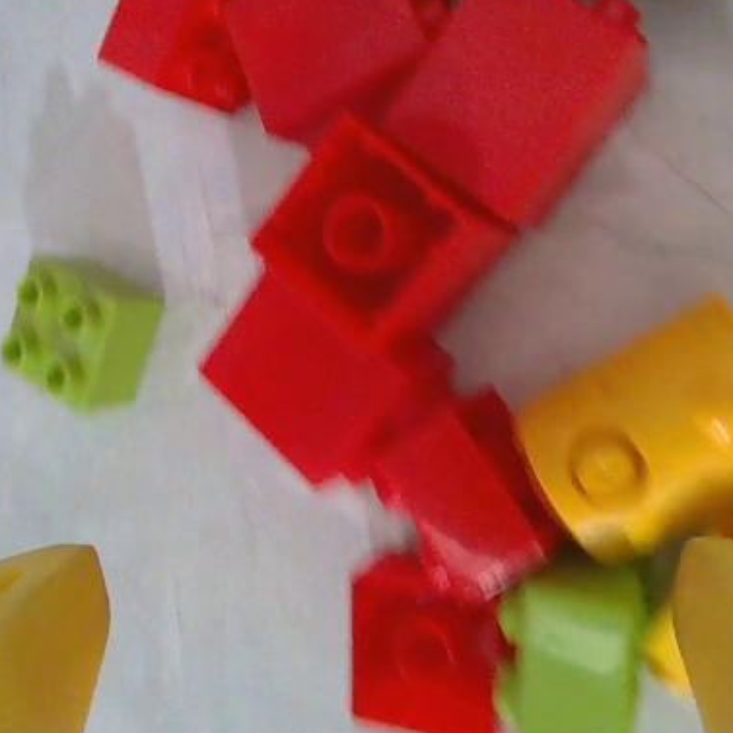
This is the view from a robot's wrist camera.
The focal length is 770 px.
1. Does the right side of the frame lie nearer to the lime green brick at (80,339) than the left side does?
no
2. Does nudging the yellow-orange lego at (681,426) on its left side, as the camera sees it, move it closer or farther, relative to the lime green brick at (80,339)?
farther
